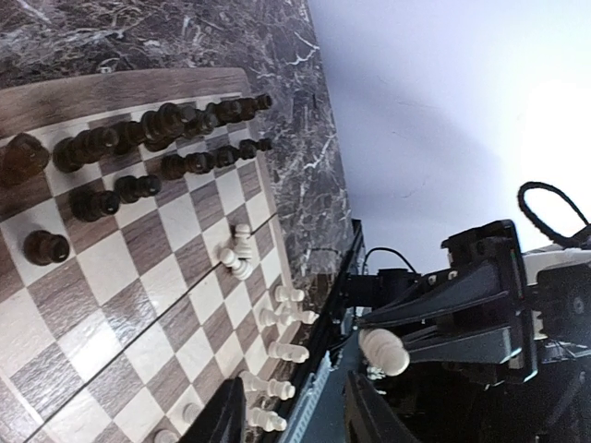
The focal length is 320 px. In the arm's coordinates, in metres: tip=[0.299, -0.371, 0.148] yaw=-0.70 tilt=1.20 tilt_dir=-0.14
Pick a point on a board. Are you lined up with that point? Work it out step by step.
Board: pixel (126, 332)
Where the gripper would land if it went straight down: (105, 338)
Error right in the image ≈ 0.014 m
Error up in the image ≈ 0.001 m
Image right, in the arm's axes = (cos(yaw), sin(yaw)) = (cos(-0.70), sin(-0.70)) = (0.765, -0.644)
Image up, in the arm's axes = (-sin(yaw), cos(yaw)) = (0.644, 0.765)
Move = error right × image right + error up × image up = 0.014 × (0.765, -0.644) + 0.001 × (0.644, 0.765) = (0.011, -0.008) m
New position = tip + move = (0.299, -0.371) + (0.011, -0.008) = (0.310, -0.379) m
Length of the move = √(0.011² + (-0.008)²) = 0.014 m
Lined up (within 0.02 m)? 0.014 < 0.02, so yes
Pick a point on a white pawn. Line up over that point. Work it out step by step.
White pawn: pixel (290, 353)
Where the gripper would land if it went straight down: (105, 338)
Error right in the image ≈ 0.177 m
Error up in the image ≈ -0.051 m
Image right, in the arm's axes = (cos(yaw), sin(yaw)) = (cos(-0.70), sin(-0.70)) = (0.765, -0.644)
Image up, in the arm's axes = (-sin(yaw), cos(yaw)) = (0.644, 0.765)
Move = error right × image right + error up × image up = 0.177 × (0.765, -0.644) + (-0.051) × (0.644, 0.765) = (0.103, -0.153) m
New position = tip + move = (0.299, -0.371) + (0.103, -0.153) = (0.402, -0.524) m
Length of the move = √(0.103² + (-0.153)²) = 0.184 m
Already lined up (within 0.02 m)? 0.184 ≥ 0.02, so no
